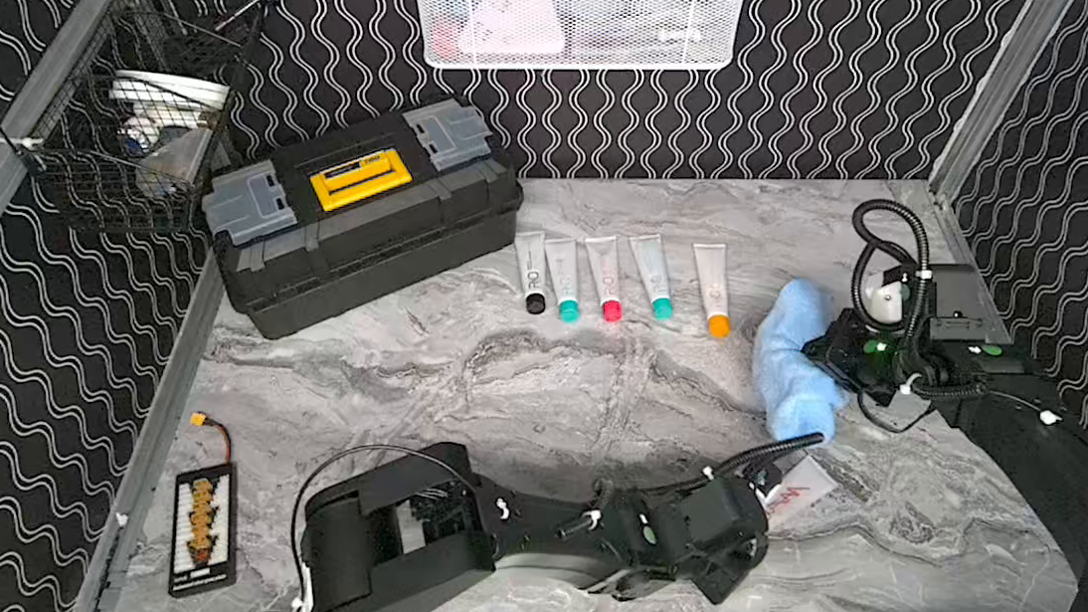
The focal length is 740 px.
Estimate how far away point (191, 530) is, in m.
0.859
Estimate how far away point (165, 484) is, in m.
0.912
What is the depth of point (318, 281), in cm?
96.9
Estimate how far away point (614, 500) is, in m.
0.636
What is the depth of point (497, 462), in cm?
93.1
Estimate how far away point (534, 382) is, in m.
0.996
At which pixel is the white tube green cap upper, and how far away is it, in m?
(562, 255), 1.120 m
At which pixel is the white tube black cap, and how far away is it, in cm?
(532, 244), 113.4 cm
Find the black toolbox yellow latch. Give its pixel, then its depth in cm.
(379, 210), 97.1 cm
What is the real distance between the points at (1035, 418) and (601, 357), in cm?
56.2
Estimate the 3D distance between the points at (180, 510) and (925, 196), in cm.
118.3
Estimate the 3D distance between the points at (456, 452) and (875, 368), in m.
0.451
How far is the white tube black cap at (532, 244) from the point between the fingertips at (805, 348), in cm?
43.6
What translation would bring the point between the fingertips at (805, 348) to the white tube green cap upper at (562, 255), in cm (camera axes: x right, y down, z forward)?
-28.5, -11.3, 23.9
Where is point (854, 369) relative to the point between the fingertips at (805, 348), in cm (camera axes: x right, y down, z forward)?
1.4, 0.9, -11.0
